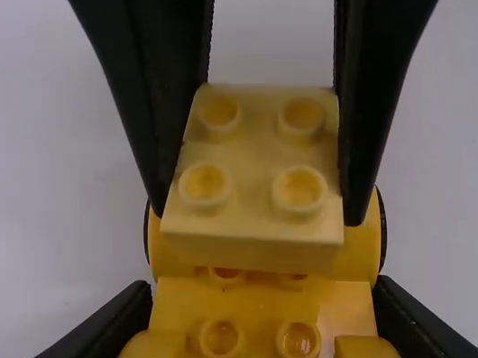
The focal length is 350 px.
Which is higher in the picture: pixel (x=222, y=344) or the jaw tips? The jaw tips.
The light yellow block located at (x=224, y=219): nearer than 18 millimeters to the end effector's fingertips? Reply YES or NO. NO.
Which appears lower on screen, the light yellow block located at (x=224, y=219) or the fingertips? The fingertips.
